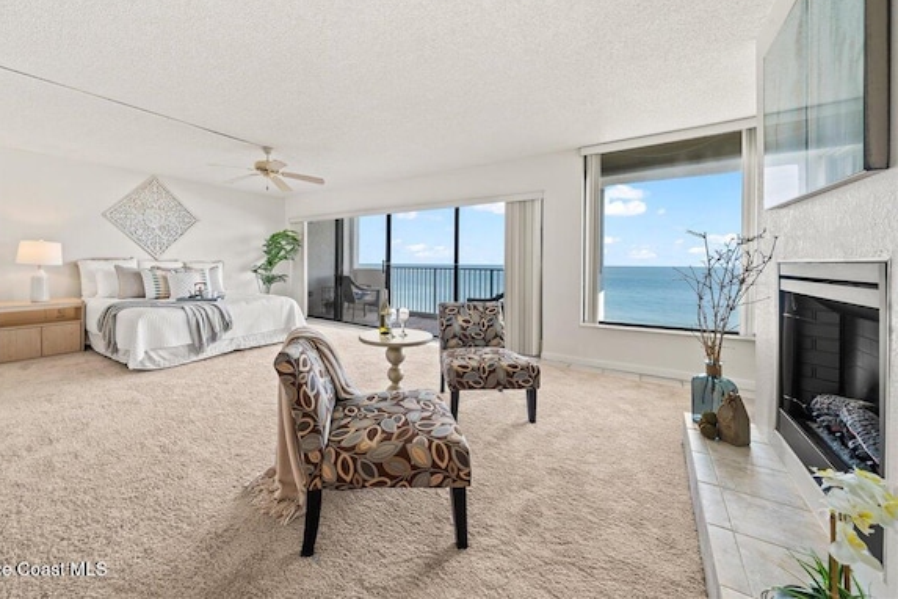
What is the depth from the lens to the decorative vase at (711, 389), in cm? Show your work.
Edge pixels: (692, 419), (732, 380)
Physical size parallel to the image plane ≈ 30.6 cm
Size in the image = √((732 − 692)² + (419 − 380)²) = 56 px
Focal length ≈ 400 px
Distance from the camera = focal length × physical size ÷ size in the image = 400 × 30.6 ÷ 56 = 218.6 cm
